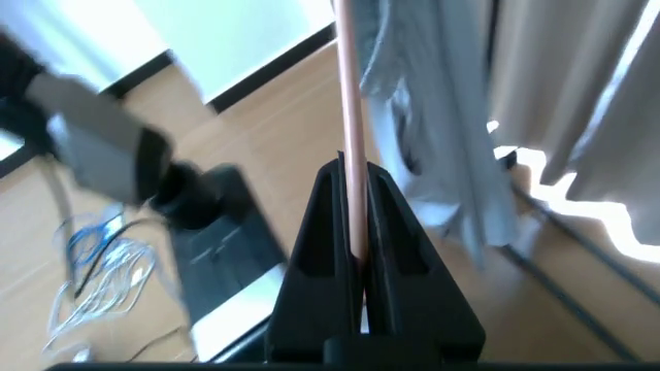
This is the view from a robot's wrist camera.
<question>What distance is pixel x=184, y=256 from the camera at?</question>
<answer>~47 centimetres</answer>
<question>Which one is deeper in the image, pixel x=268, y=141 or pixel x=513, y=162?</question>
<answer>Pixel x=268, y=141</answer>
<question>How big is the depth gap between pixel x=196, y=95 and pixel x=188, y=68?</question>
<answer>~36 centimetres</answer>
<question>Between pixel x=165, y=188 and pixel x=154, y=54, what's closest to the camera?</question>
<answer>Pixel x=165, y=188</answer>
